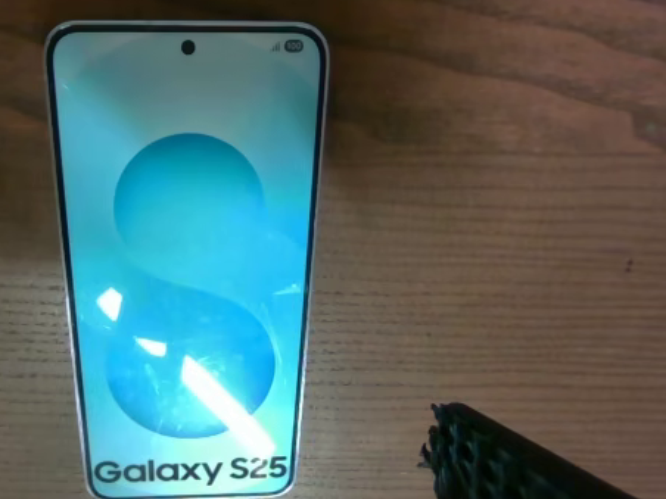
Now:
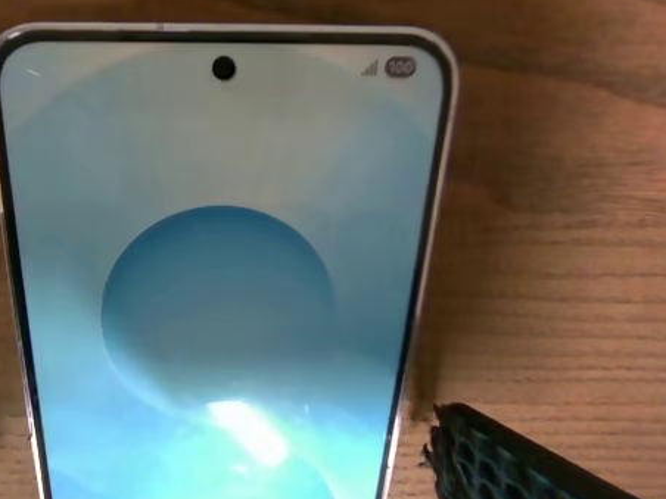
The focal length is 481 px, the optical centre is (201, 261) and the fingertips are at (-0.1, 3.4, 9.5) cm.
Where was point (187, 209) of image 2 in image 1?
[169, 135]
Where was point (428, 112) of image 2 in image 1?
[312, 75]
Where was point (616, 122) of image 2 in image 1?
[443, 84]
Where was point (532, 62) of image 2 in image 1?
[384, 45]
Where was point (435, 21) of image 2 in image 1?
[324, 18]
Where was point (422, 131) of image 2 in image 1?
[313, 87]
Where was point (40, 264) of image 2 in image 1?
[75, 177]
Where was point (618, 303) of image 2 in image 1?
[459, 208]
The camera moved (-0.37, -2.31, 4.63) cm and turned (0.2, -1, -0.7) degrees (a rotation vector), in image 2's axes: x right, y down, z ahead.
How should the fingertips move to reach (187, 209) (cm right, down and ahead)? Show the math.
Same point in image 1: (169, 135)
Lens distortion: small
Without the rotation = (169, 135) rotated by (-0.2, 1, 0.7) degrees = (179, 137)
Disparity in y = 137 - 209 = -72 px
Pixels from centre = 137 - 261 = -124 px
Depth = (focal length × move down - pixels from centre × move ahead) / disparity = (481 × (-2.31) - (-124) × 4.63) / (-72) = (-1111.11 - (-574.12)) / (-72) = -536.99 / (-72) = 7.5 cm
Right of the camera = (x - centre x) × depth / focal length = (187 - 201) × 7.5 / 481 = -0.2 cm
Down from the camera = (y - centre y) × depth / focal length = (209 - 261) × 7.5 / 481 = -0.8 cm
Offset = (right, down, depth) - fingertips = (-0.2, -0.8, 7.5) - (-0.1, 3.4, 9.5) = (-0.1, -4.2, -2.0) cm
Would closing now pinch that exact spot? no
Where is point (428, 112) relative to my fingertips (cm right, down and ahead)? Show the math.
Same point in image 1: (312, 75)
Lens distortion: small
Without the rotation = (312, 75) rotated by (-0.2, 1, 0.7) degrees = (323, 78)
Disparity in x = 323 - 428 = -105 px
Pixels from centre = 323 - 201 = 122 px
Depth = (focal length × move right - pixels from centre × move ahead) / disparity = (481 × (-0.37) - 122 × 4.63) / (-105) = (-177.97 - 564.86) / (-105) = -742.83 / (-105) = 7.1 cm
Right of the camera = (x - centre x) × depth / focal length = (428 - 201) × 7.1 / 481 = 3.4 cm
Down from the camera = (y - centre y) × depth / focal length = (112 - 261) × 7.1 / 481 = -2.2 cm
Offset = (right, down, depth) - fingertips = (3.4, -2.2, 7.1) - (-0.1, 3.4, 9.5) = (3.5, -5.6, -2.4) cm
Would closing now pinch that exact spot? no
